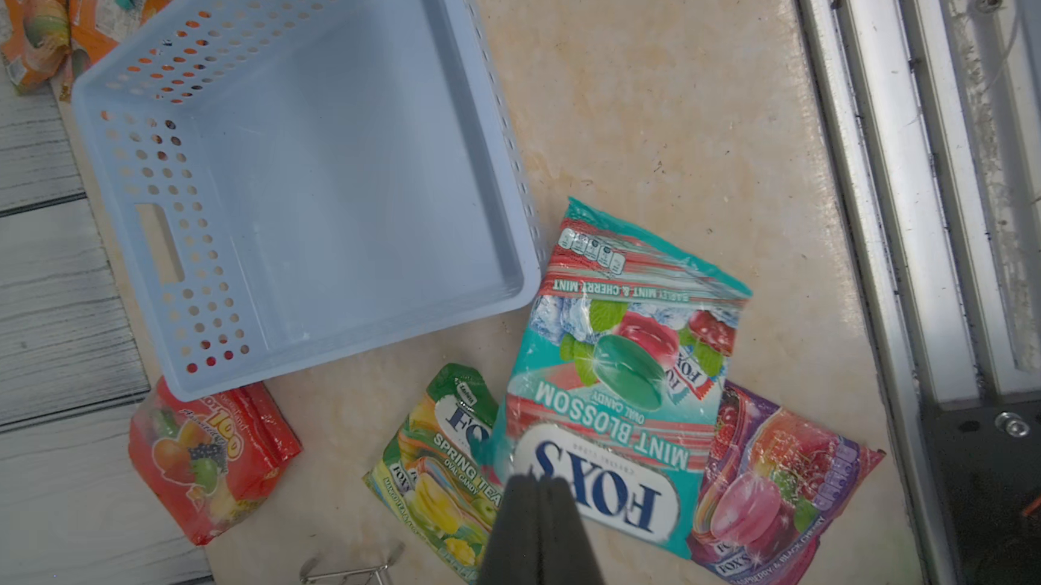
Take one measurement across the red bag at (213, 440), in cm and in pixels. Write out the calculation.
Real size ≈ 14.6 cm
Edge pixels: (150, 488), (270, 397)
Apparent size = sqrt((270 - 150)^2 + (488 - 397)^2) = 151 px
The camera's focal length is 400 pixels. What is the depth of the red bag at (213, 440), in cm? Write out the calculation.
Distance from the camera = focal length * real size / apparent size = 400 * 14.6 / 151 = 38.7 cm
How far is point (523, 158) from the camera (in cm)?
29.5
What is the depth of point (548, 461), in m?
0.249
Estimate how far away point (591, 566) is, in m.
0.064
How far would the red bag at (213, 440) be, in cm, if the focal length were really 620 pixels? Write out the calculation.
Distance from the camera = focal length * real size / apparent size = 620 * 14.6 / 151 = 59.9 cm
